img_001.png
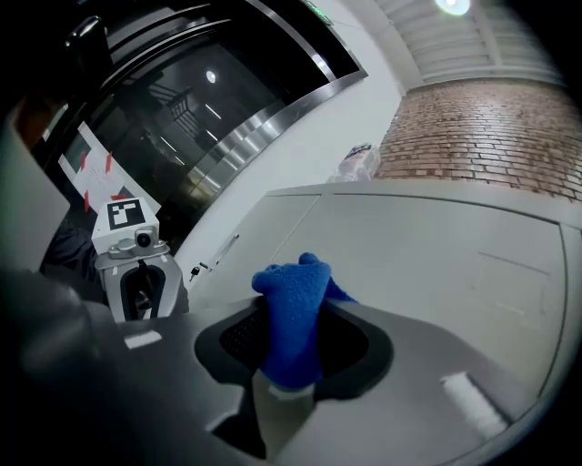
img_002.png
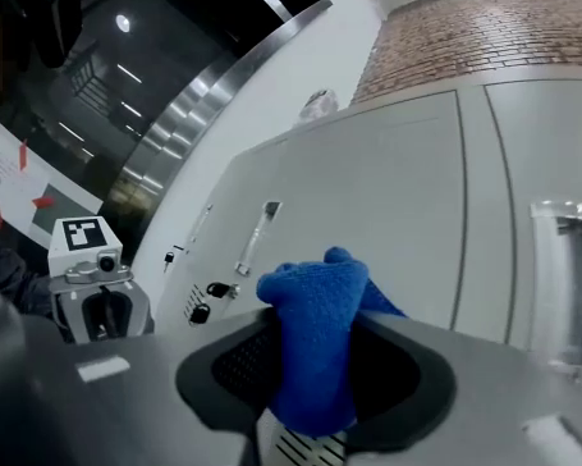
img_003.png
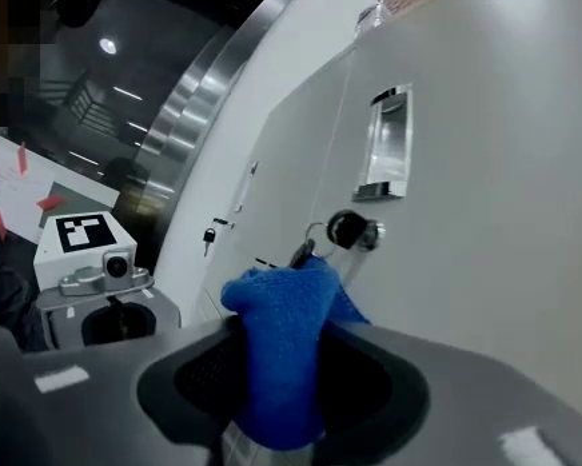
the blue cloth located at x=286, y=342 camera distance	0.085 m
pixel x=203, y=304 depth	0.372 m
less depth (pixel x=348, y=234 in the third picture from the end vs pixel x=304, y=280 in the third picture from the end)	pixel x=304, y=280 in the third picture from the end
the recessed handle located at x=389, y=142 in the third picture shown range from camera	0.137 m
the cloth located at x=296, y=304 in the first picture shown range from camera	0.081 m
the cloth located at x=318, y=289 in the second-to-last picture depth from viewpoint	0.089 m
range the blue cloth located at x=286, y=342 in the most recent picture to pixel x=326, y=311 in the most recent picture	0.025 m
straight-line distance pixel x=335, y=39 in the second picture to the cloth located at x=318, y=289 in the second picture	1.633 m
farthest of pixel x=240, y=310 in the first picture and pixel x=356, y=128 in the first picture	pixel x=356, y=128 in the first picture
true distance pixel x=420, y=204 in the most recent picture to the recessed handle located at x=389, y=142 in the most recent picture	0.062 m
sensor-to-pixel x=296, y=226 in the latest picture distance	0.203 m
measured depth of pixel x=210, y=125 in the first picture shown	0.520 m
